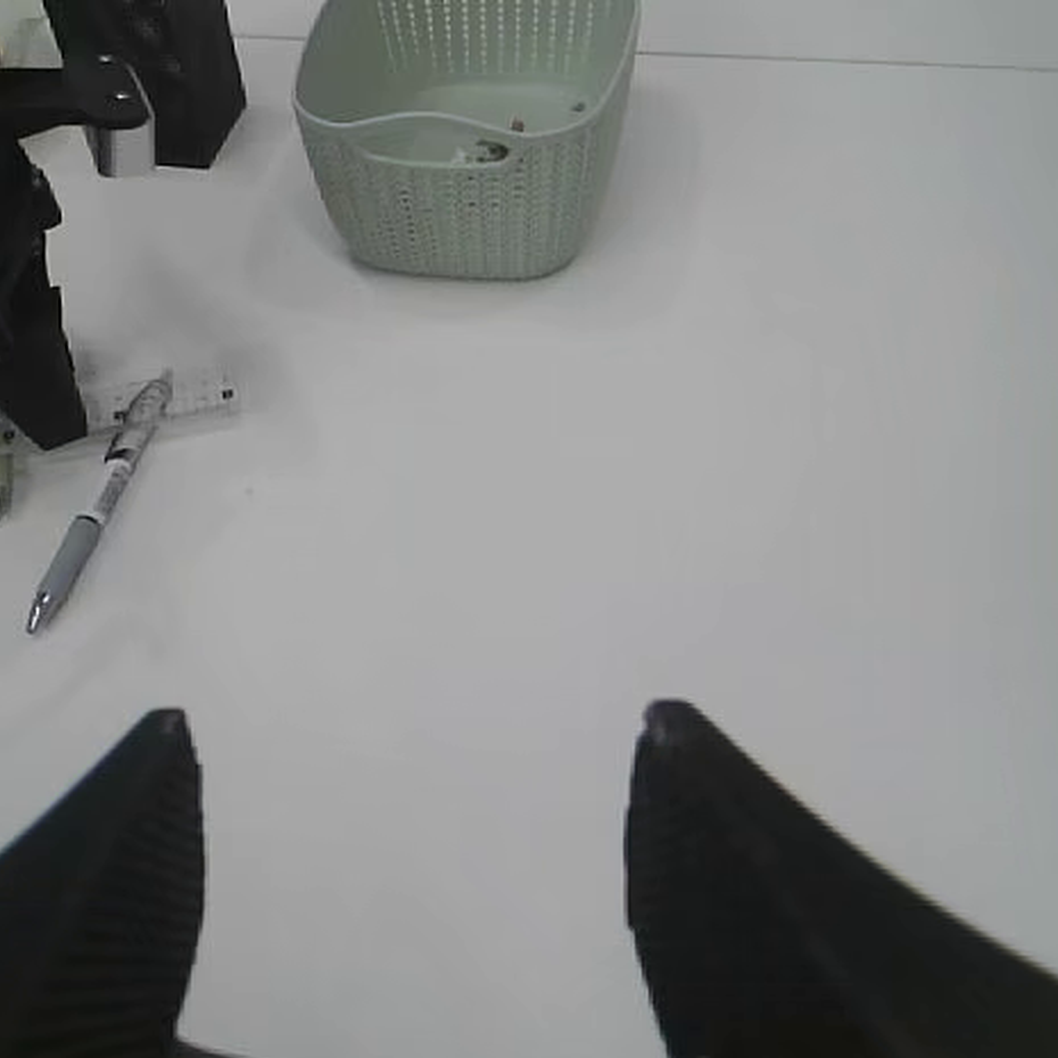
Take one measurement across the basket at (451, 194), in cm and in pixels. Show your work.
Real span ≈ 14.7 cm
Edges: (303, 139), (617, 139)
Span in the image = 617 - 303 = 314 px
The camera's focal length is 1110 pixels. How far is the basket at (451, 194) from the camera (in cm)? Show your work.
Distance from the camera = focal length · real span / span in the image = 1110 · 14.7 / 314 = 52.0 cm
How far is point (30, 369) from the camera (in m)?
0.456
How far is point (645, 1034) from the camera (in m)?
0.342
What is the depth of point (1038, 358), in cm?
50.0
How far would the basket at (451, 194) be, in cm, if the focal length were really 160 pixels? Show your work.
Distance from the camera = focal length · real span / span in the image = 160 · 14.7 / 314 = 7.5 cm
